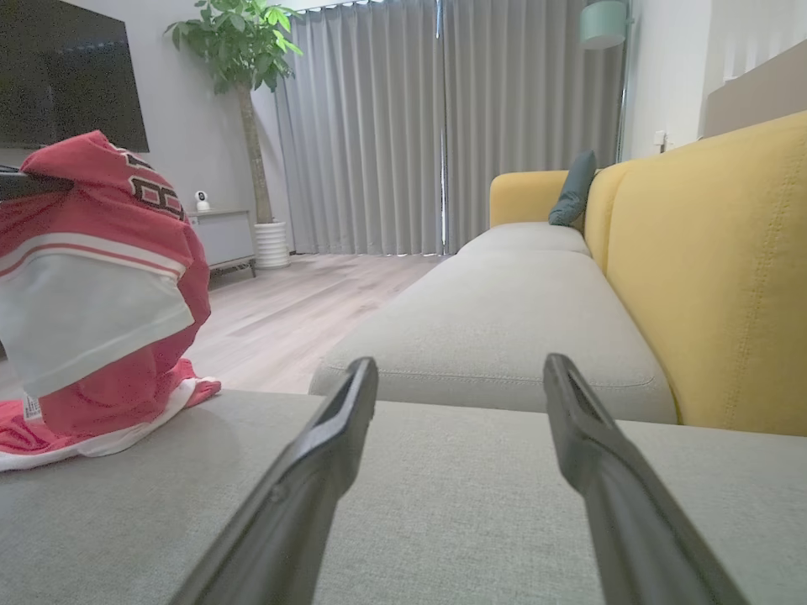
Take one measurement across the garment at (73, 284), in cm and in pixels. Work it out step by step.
Physical span ≈ 26.0 cm
Opposite edges: (59, 142), (92, 456)
Span in the image = √((92 - 59)² + (456 - 142)²) = 316 px
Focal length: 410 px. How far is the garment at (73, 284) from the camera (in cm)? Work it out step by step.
Distance = focal length × physical span / span in the image = 410 × 26.0 / 316 = 33.7 cm
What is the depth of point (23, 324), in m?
0.291
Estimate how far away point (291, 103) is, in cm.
374.5
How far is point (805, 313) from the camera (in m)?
0.429
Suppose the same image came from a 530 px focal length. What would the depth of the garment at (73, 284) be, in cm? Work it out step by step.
Distance = focal length × physical span / span in the image = 530 × 26.0 / 316 = 43.6 cm
